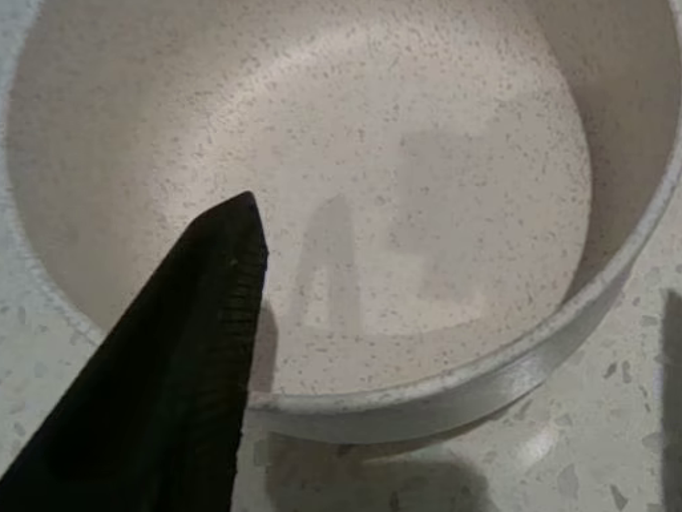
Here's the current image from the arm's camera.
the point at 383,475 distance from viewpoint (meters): 0.19
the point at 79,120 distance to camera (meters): 0.18
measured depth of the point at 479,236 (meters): 0.20
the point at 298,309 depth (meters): 0.20
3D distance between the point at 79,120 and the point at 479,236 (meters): 0.09
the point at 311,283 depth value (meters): 0.20
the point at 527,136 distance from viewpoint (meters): 0.20
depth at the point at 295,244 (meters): 0.20
